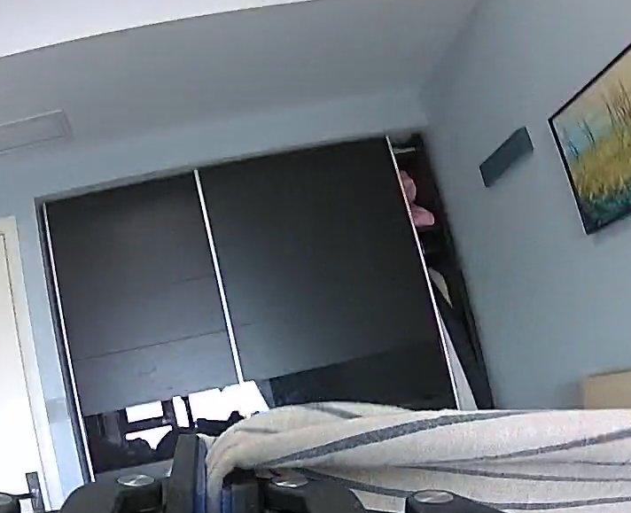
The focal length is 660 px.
What margin of depth does the surface at <322, 193> have over the surface at <627, 221>? [meters]
~1.16 metres
What margin of depth does the surface at <144, 435> have over the surface at <628, 283>? [meters]
~0.72 metres
Could you estimate how far the surface at <472, 282> is from the camera? [meters]
~2.84 metres
I want to know how far the surface at <449, 229> is from the camera. [meters]
~2.97 metres
Find the distance between the surface at <277, 274> and the camera. [meters]
~2.76 metres
